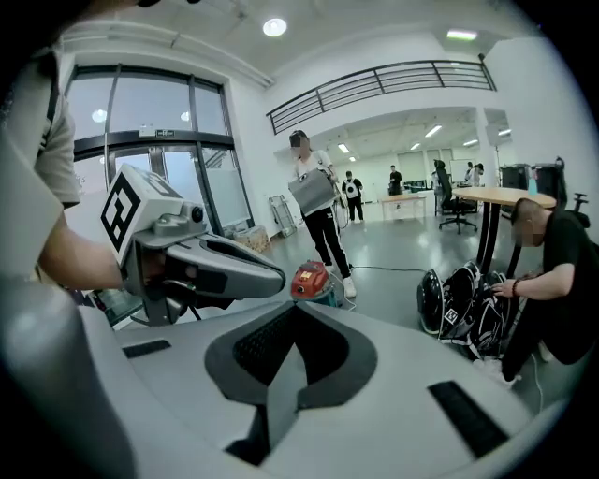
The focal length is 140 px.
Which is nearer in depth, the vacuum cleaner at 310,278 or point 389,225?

the vacuum cleaner at 310,278

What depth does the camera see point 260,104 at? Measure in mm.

3312 mm

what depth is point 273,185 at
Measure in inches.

149.6 in

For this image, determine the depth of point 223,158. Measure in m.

2.822 m

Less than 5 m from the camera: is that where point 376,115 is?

yes

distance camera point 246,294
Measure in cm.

11.4 cm

